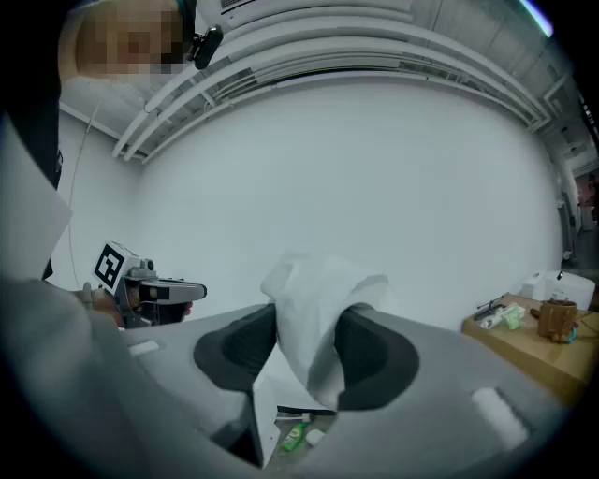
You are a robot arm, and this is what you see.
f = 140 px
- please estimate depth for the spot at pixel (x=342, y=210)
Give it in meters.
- approximately 0.716 meters
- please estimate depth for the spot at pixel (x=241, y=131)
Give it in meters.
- approximately 0.861 meters
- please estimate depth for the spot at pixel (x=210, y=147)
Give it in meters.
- approximately 0.888 meters
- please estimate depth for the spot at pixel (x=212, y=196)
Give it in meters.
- approximately 0.826 meters
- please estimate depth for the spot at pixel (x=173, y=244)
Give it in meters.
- approximately 0.841 meters
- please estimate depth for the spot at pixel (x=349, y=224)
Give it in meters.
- approximately 0.704 meters
